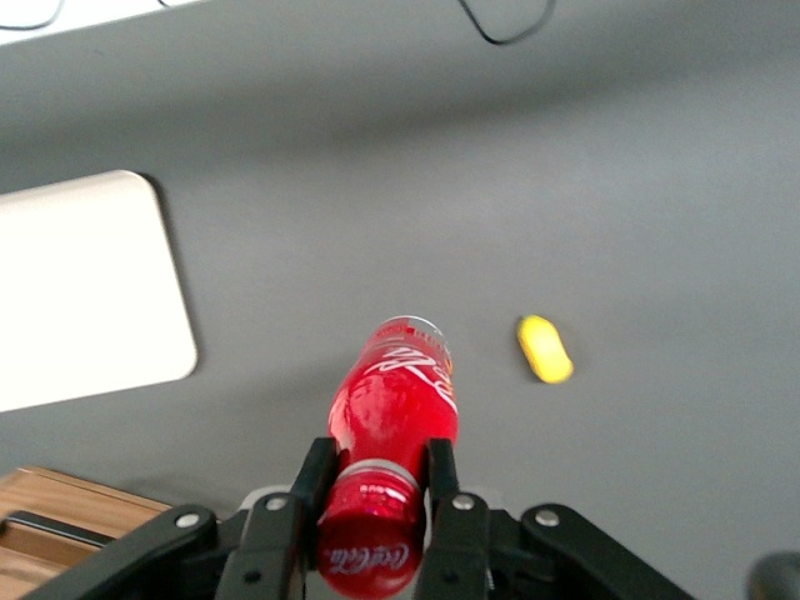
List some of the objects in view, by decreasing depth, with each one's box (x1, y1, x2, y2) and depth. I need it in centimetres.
- yellow foam earplug: [518, 315, 574, 384]; 55.6 cm
- wooden box: [0, 468, 169, 600]; 52.4 cm

